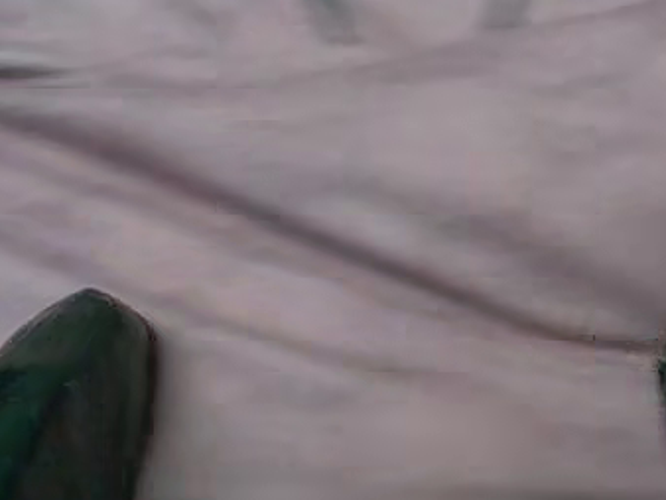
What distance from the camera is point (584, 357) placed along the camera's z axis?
9.8cm

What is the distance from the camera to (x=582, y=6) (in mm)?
111

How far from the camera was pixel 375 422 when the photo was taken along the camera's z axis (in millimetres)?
95

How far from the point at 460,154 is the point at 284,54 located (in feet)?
0.103

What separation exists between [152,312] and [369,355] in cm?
2.9

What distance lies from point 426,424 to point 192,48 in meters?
0.065

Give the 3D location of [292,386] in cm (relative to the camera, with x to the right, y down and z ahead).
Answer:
(-0.5, 1.7, 9.8)

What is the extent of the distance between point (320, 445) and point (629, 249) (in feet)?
0.146

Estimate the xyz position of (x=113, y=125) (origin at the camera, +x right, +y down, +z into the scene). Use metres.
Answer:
(-0.030, -0.017, 0.110)

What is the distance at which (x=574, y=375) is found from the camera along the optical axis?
9.7 cm

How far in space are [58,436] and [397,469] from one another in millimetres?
40

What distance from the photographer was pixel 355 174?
4.03 inches

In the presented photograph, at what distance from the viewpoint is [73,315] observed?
0.278 ft

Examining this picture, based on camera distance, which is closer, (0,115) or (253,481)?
(253,481)

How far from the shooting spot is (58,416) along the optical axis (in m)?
0.069

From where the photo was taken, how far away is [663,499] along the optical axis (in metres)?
0.089

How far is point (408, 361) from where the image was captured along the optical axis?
9.8cm

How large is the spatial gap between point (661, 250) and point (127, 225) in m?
0.069

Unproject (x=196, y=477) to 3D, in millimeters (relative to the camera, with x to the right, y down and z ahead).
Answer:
(-16, 27, 94)
